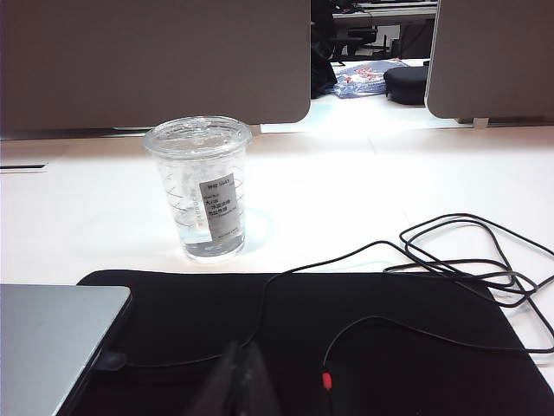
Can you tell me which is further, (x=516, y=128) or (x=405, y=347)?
(x=516, y=128)

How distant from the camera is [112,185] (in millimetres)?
555

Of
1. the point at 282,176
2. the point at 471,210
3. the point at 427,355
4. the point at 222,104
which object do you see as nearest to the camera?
the point at 427,355

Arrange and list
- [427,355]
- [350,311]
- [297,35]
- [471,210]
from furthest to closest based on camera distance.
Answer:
[297,35] > [471,210] > [350,311] > [427,355]

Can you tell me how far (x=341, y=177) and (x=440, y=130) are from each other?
0.886 ft

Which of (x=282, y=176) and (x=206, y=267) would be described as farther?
(x=282, y=176)

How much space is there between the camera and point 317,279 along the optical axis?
347 mm

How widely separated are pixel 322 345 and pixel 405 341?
0.06 meters

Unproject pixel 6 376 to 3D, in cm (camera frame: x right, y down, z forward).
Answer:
(-17.4, 10.7, 24.7)

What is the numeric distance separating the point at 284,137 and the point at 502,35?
381 millimetres

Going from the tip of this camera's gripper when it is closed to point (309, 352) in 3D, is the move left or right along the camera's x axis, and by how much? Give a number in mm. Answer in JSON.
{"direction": "right", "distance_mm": 28}

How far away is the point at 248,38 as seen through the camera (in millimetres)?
628

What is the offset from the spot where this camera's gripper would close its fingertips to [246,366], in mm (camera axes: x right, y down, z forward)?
(-15, 71, 172)

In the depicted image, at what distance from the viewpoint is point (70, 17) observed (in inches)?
24.37

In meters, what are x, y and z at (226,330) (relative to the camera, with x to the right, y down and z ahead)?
(-0.042, 0.093, 0.297)

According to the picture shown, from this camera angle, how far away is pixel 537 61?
63.6 centimetres

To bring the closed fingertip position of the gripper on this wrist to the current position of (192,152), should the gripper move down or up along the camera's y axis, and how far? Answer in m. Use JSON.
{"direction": "up", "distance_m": 0.082}

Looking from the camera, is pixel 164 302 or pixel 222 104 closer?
pixel 164 302

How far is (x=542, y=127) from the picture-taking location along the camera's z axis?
0.70m

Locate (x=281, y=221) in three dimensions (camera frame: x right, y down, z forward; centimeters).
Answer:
(0.0, 1.7, 45.1)

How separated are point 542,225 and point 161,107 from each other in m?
0.59

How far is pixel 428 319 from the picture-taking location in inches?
11.84

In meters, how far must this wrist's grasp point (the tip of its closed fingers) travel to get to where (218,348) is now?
0.20

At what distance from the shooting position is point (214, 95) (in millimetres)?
680

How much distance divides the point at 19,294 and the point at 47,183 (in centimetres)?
30.1

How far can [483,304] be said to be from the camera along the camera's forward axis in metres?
0.31

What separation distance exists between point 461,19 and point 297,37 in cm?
25.6
